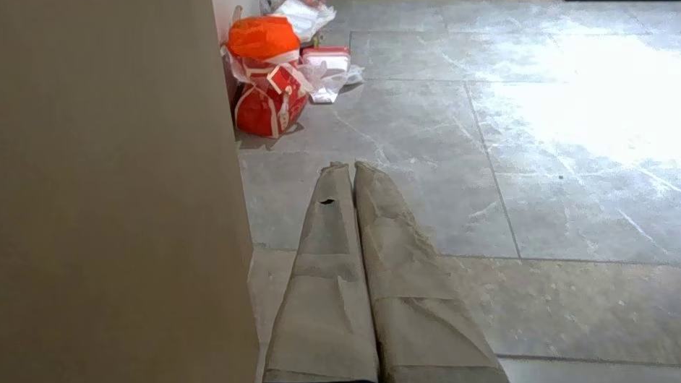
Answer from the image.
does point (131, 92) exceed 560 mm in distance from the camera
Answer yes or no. No.
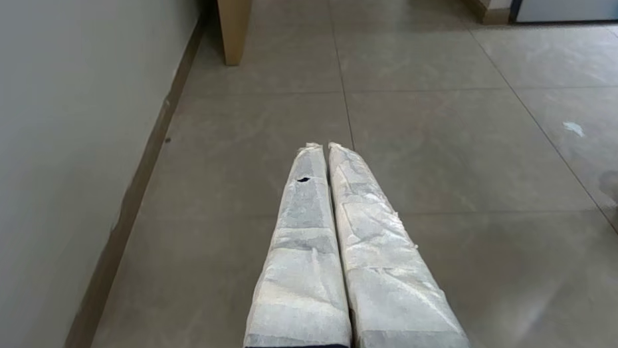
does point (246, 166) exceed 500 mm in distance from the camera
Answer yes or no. Yes.
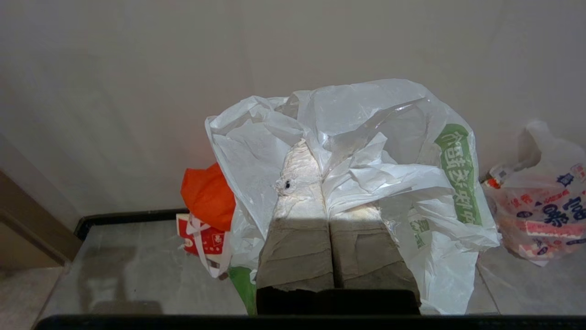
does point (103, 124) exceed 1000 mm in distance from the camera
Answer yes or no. No.
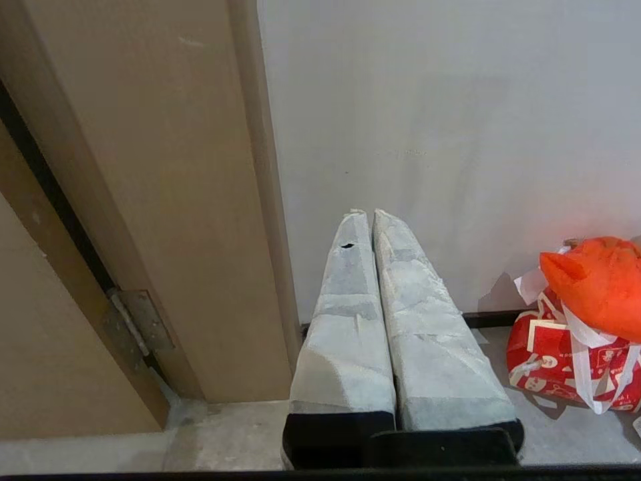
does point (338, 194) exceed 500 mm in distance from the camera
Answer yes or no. Yes.
